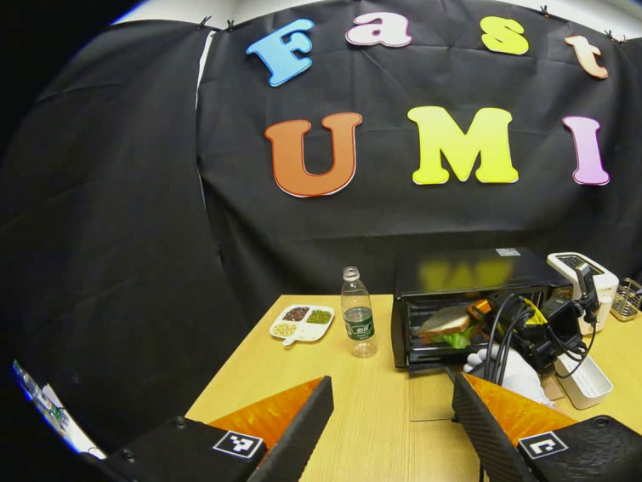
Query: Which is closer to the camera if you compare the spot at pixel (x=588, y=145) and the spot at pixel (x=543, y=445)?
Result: The spot at pixel (x=543, y=445)
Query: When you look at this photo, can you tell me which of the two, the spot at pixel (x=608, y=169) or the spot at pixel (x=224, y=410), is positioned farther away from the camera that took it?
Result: The spot at pixel (x=608, y=169)
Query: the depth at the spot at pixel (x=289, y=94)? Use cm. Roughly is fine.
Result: 81 cm
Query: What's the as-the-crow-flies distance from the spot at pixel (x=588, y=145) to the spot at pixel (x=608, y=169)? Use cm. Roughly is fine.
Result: 13 cm
